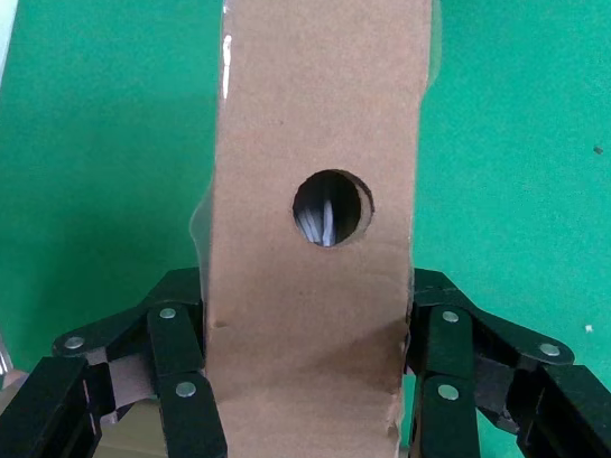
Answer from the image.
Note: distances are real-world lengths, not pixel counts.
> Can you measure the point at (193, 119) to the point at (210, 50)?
About 5.2 centimetres.
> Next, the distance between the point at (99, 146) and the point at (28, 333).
About 15.3 centimetres.
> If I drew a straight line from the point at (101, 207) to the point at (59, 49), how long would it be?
About 12.2 centimetres.
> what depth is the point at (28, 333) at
About 35.9 centimetres.
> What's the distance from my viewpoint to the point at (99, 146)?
About 35.8 centimetres.
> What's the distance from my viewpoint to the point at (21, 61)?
About 35.5 centimetres.
